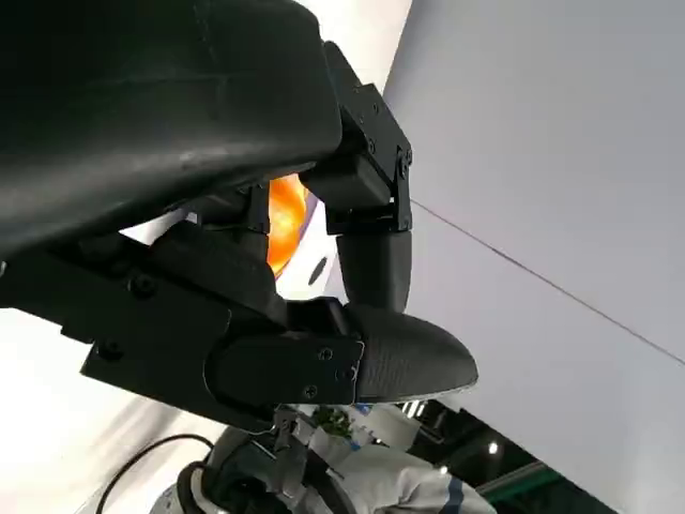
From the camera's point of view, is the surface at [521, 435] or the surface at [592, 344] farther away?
The surface at [521, 435].

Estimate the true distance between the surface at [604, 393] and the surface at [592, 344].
About 8.9 centimetres.

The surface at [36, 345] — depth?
About 21.0 centimetres.

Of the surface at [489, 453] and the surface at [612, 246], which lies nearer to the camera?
The surface at [612, 246].

